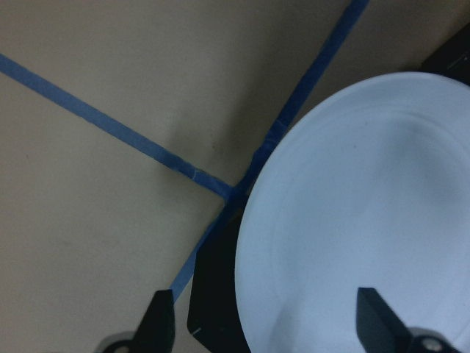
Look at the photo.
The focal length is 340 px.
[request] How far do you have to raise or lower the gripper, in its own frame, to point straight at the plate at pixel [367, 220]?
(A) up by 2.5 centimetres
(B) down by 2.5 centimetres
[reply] A
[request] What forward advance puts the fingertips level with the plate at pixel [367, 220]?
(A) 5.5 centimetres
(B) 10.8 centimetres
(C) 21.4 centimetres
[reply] A
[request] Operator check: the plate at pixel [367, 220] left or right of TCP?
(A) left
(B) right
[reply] B
